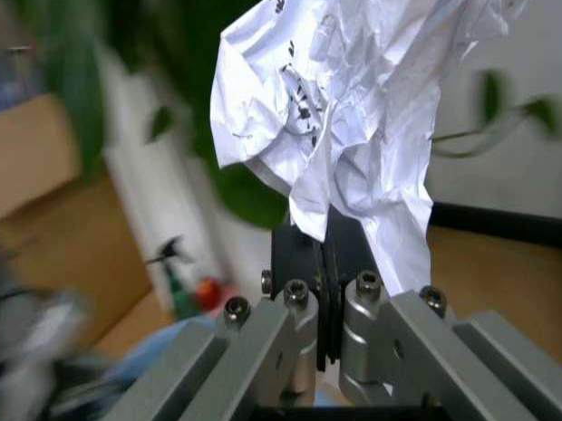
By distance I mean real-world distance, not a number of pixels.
est. distance the spot at (136, 97) to the spot at (34, 189): 306 millimeters
the spot at (136, 97) range from camera: 728 millimeters
the spot at (552, 212) z distance from camera: 700 millimeters
the spot at (499, 224) depth (from camera): 776 millimeters
the spot at (162, 230) depth from viewpoint: 853 millimeters
distance from camera to the spot at (34, 189): 722 millimeters
